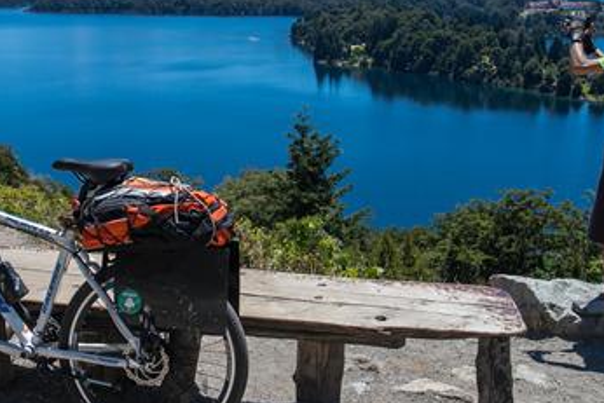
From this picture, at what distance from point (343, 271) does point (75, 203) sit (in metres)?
4.31

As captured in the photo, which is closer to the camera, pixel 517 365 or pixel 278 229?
pixel 517 365

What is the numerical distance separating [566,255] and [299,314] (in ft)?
64.8

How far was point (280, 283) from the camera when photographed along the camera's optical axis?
391 cm

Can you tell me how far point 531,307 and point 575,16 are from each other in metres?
1.97

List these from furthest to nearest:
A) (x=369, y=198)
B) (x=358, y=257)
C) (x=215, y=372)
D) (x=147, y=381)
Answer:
(x=369, y=198), (x=358, y=257), (x=215, y=372), (x=147, y=381)

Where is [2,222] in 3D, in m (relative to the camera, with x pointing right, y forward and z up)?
(-1.31, 3.28, -0.09)

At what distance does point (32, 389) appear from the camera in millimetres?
3850

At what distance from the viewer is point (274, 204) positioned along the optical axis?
36.5 m

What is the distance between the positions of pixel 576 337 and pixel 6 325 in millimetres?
3670

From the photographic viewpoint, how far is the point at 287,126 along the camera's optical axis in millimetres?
71778

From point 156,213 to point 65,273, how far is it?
79 centimetres

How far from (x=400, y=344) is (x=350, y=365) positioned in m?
1.16

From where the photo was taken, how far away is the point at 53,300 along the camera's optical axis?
3342mm

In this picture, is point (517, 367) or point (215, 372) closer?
point (215, 372)

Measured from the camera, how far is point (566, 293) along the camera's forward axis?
17.9 feet

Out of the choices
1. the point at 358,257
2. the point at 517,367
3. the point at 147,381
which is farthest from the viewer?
the point at 358,257

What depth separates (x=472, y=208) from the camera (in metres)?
34.3

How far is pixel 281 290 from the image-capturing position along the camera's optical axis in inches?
150

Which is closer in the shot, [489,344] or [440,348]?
[489,344]

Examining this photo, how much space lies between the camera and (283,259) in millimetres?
7148

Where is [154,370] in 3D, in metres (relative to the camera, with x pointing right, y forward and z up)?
(-0.63, 3.24, -0.72)

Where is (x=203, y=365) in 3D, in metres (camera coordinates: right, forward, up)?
(-0.51, 3.94, -0.84)
